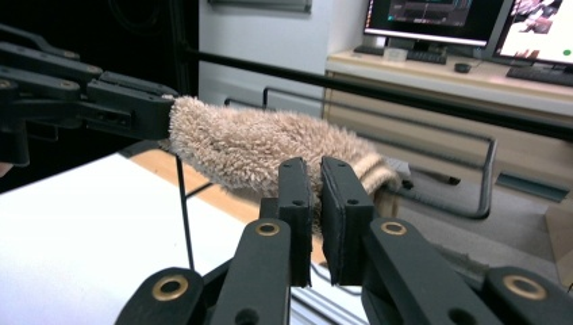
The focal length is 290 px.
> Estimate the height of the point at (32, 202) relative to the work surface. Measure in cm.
0.0
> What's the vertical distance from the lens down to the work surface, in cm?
33.4
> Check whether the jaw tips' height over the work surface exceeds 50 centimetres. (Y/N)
N.
